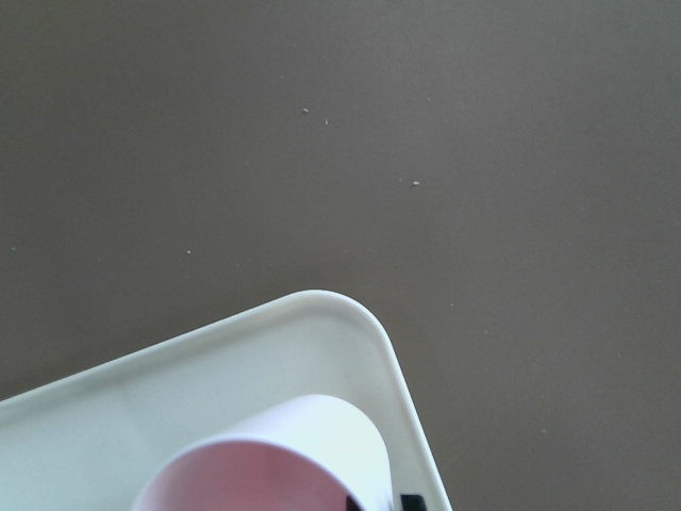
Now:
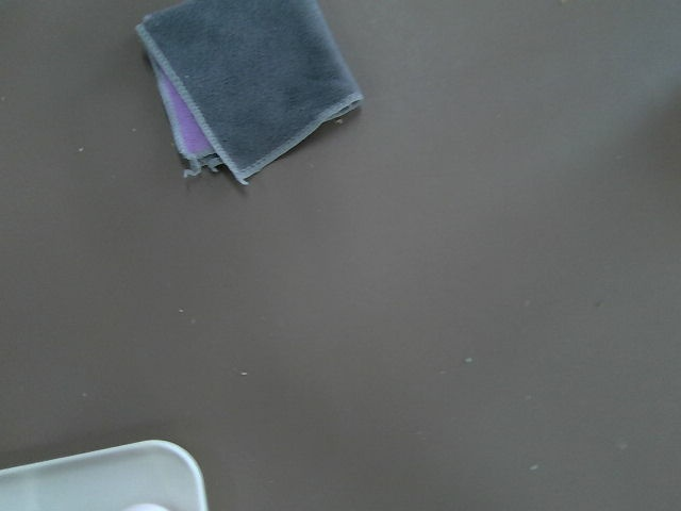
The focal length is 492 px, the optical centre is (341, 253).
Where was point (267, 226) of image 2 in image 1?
out of view
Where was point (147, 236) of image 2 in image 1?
[242, 21]
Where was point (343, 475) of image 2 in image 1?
[590, 308]
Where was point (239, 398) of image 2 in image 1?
[415, 223]
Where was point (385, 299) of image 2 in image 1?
[610, 45]
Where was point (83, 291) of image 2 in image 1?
[165, 112]
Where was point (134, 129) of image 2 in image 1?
out of view
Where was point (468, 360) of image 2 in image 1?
out of view
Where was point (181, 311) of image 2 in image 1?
[309, 115]
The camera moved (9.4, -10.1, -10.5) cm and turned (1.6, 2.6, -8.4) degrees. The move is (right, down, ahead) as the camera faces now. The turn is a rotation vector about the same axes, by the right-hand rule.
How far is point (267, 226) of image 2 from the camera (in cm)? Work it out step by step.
Same point in image 1: out of view, so can't triangulate
Depth: about 34.3 cm
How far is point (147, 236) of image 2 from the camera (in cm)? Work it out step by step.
Same point in image 1: (242, 21)
Lens distortion: small
Corrected for the turn = (242, 21) rotated by (-1.6, -2.6, 8.4) degrees = (254, 22)
Parallax in y = 22 - 236 = -214 px
Pixels from centre = 22 - 253 = -231 px
Depth = (focal length * move down - pixels from centre * move ahead) / parallax = (492 * (-10.1) - (-231) * (-10.5)) / (-214) = (-4969.2 - 2425.5) / (-214) = -7394.7 / (-214) = 34.6 cm
